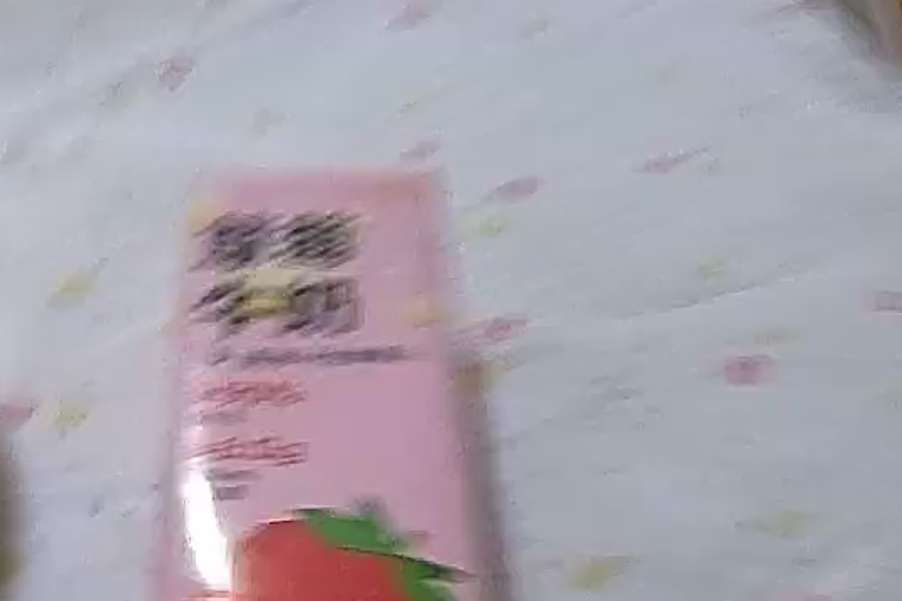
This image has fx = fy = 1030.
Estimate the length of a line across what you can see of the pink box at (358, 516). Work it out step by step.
True size ≈ 4.8 cm
Edge pixels: (166, 516), (481, 516)
Size in pixels = 481 − 166 = 315 px
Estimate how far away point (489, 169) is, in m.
0.26
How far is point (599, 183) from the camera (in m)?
0.26
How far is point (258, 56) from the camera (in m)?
0.28
